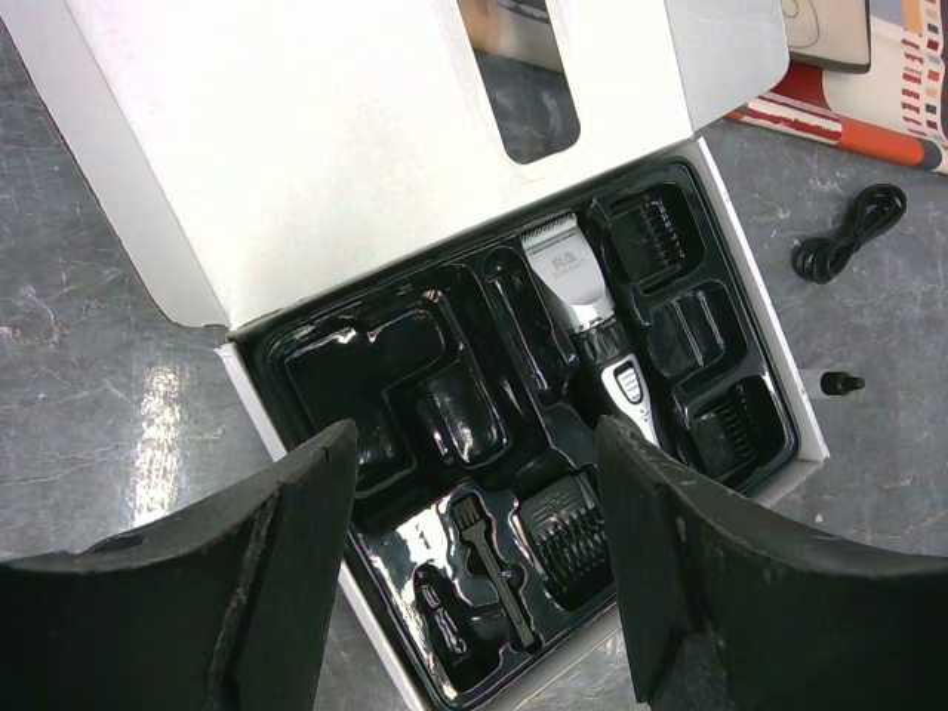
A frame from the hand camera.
How long is a straight line from the fingertips to the tray @ (339, 371)? (in meters)
0.16
